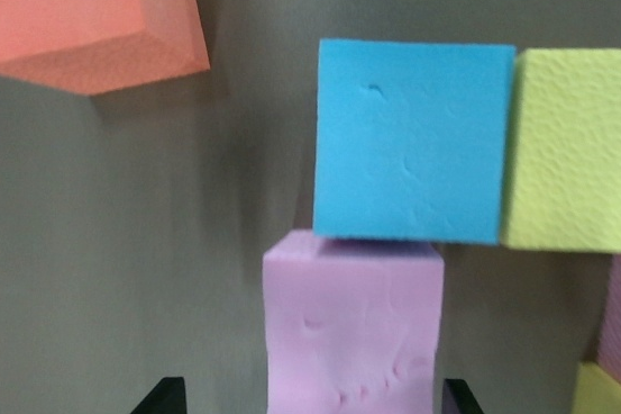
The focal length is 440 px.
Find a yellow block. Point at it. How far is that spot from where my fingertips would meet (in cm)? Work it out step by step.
Where the fingertips would meet: at (314, 404), depth ≈ 16.4 cm
Yellow block: at (601, 179), depth ≈ 12.9 cm
Forward = object depth - fingertip depth = 12.9 - 16.4 = -3.5 cm
Right of the fingertips ≈ 8.8 cm
Down from the fingertips ≈ -8.0 cm
Straight-line distance = √(forward² + right² + down²) = √((-3.5)² + 8.8² + (-8.0)²) = 12.4 cm
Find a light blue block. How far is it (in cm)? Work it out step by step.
Position in the image: (413, 114)
Opposite edges: (410, 238), (417, 44)
Size in pixels = √((417 - 410)² + (238 - 44)²) = 194 px
Actual size ≈ 5.8 cm
Depth = focal length × actual size / size in pixels = 440 × 5.8 / 194 = 13.2 cm
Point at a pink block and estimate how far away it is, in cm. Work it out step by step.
Position in the image: (354, 305)
Opposite edges: (267, 330), (437, 337)
Size in pixels = √((437 - 267)² + (337 - 330)²) = 170 px
Actual size ≈ 5.7 cm
Depth = focal length × actual size / size in pixels = 440 × 5.7 / 170 = 14.8 cm
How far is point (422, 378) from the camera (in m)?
0.145
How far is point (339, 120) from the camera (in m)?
0.131
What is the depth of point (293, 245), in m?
0.157
